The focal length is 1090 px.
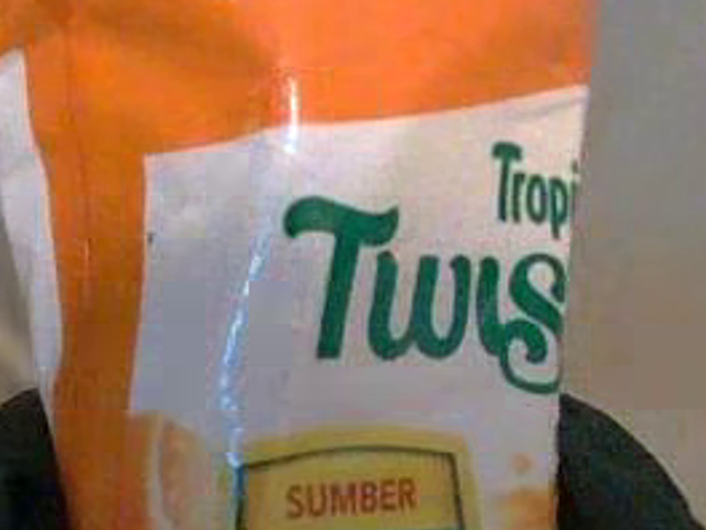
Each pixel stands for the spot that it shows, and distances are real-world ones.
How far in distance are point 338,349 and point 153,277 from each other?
1.3 cm

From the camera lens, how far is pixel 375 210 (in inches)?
2.82

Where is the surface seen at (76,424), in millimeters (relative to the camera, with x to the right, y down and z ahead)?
(-19, 11, 73)

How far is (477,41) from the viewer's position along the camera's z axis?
0.249 ft

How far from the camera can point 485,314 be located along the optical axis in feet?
0.24

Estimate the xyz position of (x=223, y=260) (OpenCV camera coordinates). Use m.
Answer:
(-0.008, 0.000, 0.070)

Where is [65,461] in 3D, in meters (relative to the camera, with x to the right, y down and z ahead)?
(-0.020, 0.014, 0.074)

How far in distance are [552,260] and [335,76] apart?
2.0cm

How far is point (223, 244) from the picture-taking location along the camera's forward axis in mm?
70

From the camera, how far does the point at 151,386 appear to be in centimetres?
7.0

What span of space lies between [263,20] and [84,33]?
12 millimetres

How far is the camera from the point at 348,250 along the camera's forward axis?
0.07 metres

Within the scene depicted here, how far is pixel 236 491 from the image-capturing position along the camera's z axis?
68mm

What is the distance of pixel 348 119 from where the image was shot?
7.1cm

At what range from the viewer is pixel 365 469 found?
6.9 cm
